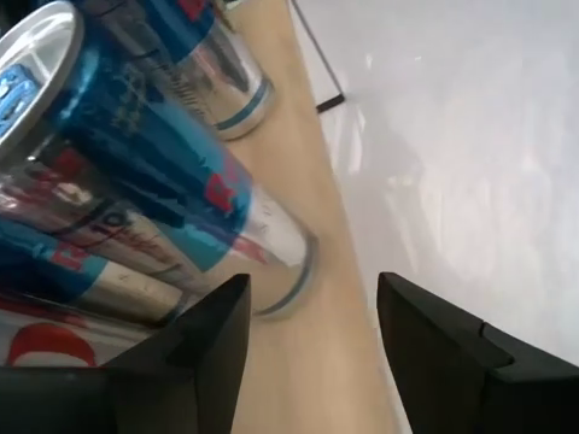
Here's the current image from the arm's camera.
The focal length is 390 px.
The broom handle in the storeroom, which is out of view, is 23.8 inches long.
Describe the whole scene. Several blue and silver cans with red markings are grouped on a light wood-coloured surface at the left, with a red and white item in the lower left corner. A glossy pale area fills the right side of the view. Two black gripper fingers reach in from the bottom edge.
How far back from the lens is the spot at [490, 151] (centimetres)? ~32.7 centimetres
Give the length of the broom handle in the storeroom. The broom handle in the storeroom is 23.8 inches long.
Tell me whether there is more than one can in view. Yes, there are several cans in view.
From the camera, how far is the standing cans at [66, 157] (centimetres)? ~8.6 centimetres
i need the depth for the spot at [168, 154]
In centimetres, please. ~10.4 centimetres
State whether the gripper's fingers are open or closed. The gripper's fingers are open, with a gap between them.
